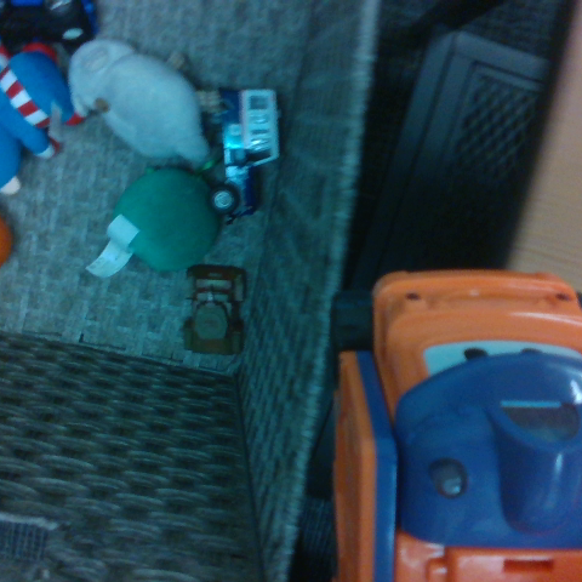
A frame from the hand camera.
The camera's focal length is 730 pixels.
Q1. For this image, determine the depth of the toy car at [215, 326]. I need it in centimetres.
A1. About 64.3 cm from the camera.

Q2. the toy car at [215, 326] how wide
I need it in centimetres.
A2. 4.0 cm

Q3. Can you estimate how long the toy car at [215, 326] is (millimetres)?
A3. It's about 77 mm long.

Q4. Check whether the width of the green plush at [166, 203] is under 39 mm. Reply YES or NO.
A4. NO

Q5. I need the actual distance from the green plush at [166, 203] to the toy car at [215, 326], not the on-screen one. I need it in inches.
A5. Estimated: 4.7 in.

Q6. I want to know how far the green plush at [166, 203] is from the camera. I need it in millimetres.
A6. It's roughly 594 mm from the lens.

